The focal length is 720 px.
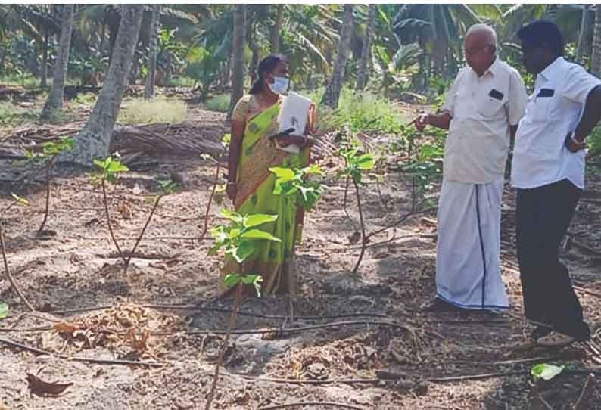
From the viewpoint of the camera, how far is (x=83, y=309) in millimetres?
3967

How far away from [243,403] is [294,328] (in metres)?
0.86

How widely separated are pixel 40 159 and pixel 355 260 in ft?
13.2

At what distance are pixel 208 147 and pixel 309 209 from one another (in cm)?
711

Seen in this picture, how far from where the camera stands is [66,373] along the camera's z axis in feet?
10.4

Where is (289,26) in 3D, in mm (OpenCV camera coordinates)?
(-426, -6915, 27797)

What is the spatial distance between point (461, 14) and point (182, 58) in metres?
13.7

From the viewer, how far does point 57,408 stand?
2.85 m

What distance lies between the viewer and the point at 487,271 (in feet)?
13.3

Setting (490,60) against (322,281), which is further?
(322,281)

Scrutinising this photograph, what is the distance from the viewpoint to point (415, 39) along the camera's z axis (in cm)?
3769

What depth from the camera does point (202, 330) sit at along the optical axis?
12.2 feet

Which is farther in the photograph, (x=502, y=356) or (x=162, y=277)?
(x=162, y=277)

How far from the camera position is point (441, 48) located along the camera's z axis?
36250 millimetres

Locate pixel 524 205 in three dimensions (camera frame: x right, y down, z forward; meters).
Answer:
(1.03, 0.00, 3.29)

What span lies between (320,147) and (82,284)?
17.2 feet

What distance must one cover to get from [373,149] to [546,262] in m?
6.87

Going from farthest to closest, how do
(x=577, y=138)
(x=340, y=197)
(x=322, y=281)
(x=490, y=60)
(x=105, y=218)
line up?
(x=340, y=197), (x=105, y=218), (x=322, y=281), (x=490, y=60), (x=577, y=138)

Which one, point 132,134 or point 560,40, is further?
point 132,134

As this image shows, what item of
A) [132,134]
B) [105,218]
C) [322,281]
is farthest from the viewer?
[132,134]

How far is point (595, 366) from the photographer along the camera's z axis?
122 inches

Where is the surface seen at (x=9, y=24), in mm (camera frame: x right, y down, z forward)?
(-10077, -6251, 24812)

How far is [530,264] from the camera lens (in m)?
3.28
